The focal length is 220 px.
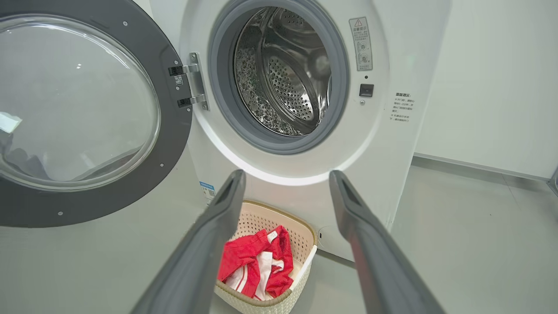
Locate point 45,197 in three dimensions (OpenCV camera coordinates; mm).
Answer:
(-410, 47, 357)

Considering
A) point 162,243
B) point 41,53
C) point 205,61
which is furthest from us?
point 162,243

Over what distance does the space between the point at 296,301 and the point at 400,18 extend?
0.579 m

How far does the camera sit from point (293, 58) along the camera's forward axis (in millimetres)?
745

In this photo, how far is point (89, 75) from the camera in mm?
353

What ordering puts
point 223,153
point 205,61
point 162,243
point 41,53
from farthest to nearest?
point 162,243
point 223,153
point 205,61
point 41,53

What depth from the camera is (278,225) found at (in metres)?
0.591

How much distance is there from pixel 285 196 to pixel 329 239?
16.4 centimetres

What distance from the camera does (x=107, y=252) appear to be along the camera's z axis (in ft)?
2.119

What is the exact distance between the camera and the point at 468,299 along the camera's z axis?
48.9cm

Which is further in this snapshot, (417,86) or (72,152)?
(72,152)

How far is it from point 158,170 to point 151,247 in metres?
0.319

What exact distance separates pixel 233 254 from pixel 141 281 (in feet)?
0.942

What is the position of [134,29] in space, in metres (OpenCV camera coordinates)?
(-0.268, -0.263, 0.388)

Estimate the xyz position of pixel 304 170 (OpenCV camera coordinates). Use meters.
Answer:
(0.062, -0.003, 0.503)

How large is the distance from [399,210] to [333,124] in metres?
0.522

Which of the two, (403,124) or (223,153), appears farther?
(223,153)

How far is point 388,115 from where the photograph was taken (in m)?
0.349

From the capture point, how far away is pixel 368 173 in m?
0.416

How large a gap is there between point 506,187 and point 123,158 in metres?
1.310

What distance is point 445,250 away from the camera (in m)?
0.607

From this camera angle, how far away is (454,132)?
2.669 ft

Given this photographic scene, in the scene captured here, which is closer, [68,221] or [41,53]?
[41,53]
